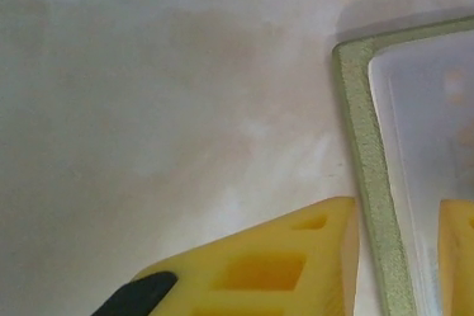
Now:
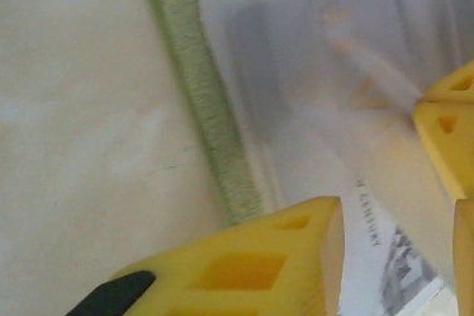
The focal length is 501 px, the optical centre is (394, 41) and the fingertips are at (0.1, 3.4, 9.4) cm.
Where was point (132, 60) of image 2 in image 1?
[319, 101]
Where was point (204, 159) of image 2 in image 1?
[353, 172]
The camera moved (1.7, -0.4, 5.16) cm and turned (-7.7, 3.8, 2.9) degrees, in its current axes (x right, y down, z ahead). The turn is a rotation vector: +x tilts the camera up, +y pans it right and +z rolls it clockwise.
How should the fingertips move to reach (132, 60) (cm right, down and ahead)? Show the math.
Match in image 1: (319, 101)
Lens distortion: small
Corrected for the turn = (319, 101) rotated by (7.7, -3.8, -2.9) degrees = (287, 38)
Shift in x = 287 - 132 = 155 px
Pixels from centre = 287 - 394 = -107 px
Depth = (focal length * move right - pixels from centre * move ahead) / shift = (501 * 1.7 - (-107) * 5.16) / 155 = (851.7 - (-552.12)) / 155 = 1403.82 / 155 = 9.1 cm
Right of the camera = (x - centre x) * depth / focal length = (132 - 394) * 9.1 / 501 = -4.8 cm
Down from the camera = (y - centre y) * depth / focal length = (60 - 41) * 9.1 / 501 = 0.3 cm
Offset = (right, down, depth) - fingertips = (-4.8, 0.3, 9.1) - (0.1, 3.4, 9.4) = (-4.9, -3.1, -0.3) cm
Between the fingers? no
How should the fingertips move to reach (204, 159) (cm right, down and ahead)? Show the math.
Match in image 1: (353, 172)
Lens distortion: small
Corrected for the turn = (353, 172) rotated by (7.7, -3.8, -2.9) degrees = (326, 105)
Shift in x = 326 - 204 = 122 px
Pixels from centre = 326 - 394 = -68 px
Depth = (focal length * move right - pixels from centre * move ahead) / shift = (501 * 1.7 - (-68) * 5.16) / 122 = (851.7 - (-350.88)) / 122 = 1202.58 / 122 = 9.9 cm
Right of the camera = (x - centre x) * depth / focal length = (204 - 394) * 9.9 / 501 = -3.8 cm
Down from the camera = (y - centre y) * depth / focal length = (159 - 41) * 9.9 / 501 = 2.3 cm
Offset = (right, down, depth) - fingertips = (-3.8, 2.3, 9.9) - (0.1, 3.4, 9.4) = (-3.9, -1.1, 0.5) cm
Between the fingers? maybe
